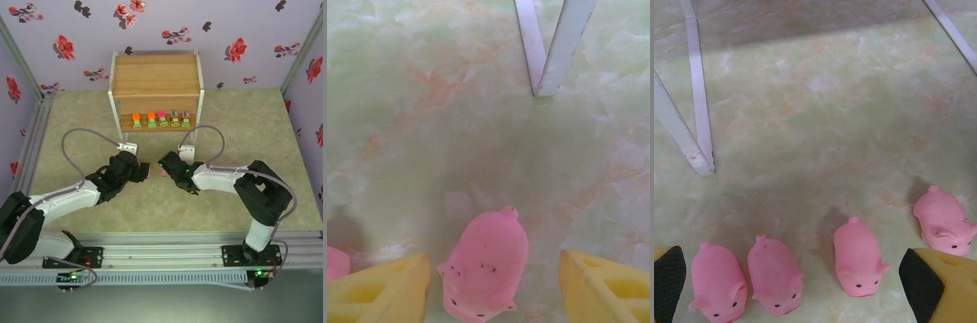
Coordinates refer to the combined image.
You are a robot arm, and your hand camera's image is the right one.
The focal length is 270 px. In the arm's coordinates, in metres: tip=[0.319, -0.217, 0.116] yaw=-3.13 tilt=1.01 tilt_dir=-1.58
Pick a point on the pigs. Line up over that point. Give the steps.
Pigs: at (774, 275)
Going straight down, the gripper lands at: (789, 269)
Gap right in the picture: about -0.010 m
Gap up in the picture: about -0.003 m
Picture right, in the arm's axes = (cos(yaw), sin(yaw)) = (cos(-3.13), sin(-3.13)) = (-1.000, -0.012)
Picture up, in the arm's axes = (-sin(yaw), cos(yaw)) = (0.012, -1.000)
Move = gap right * picture right + gap up * picture up = -0.010 * (-1.000, -0.012) + (-0.003) * (0.012, -1.000) = (0.010, 0.003) m
Target = tip + move = (0.319, -0.217) + (0.010, 0.003) = (0.329, -0.214) m
Distance to move = sqrt(0.010^2 + 0.003^2) = 0.010 m
Lined up to begin with (within 0.02 m)? 0.010 < 0.02, so yes
